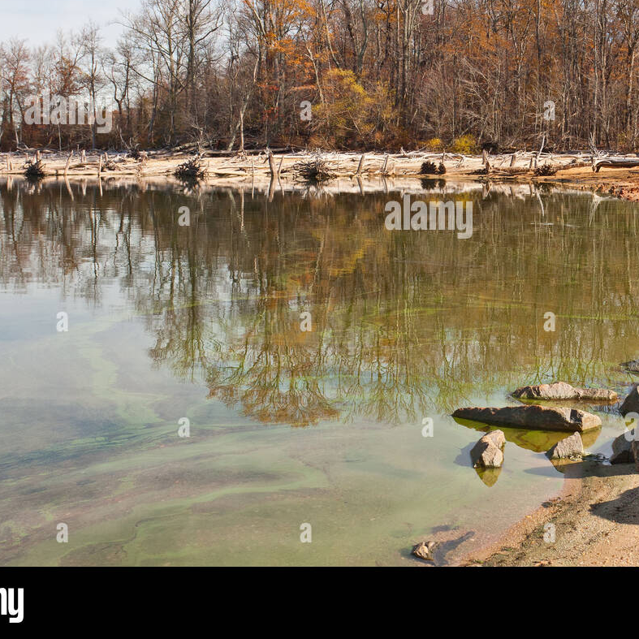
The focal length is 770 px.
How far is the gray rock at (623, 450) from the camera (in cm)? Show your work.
Opposite edges: (624, 433), (624, 463)
Actual span ≈ 23.0 cm
Apparent span = 463 - 433 = 30 px
Depth = focal length × actual span / apparent span = 770 × 23.0 / 30 = 590.3 cm
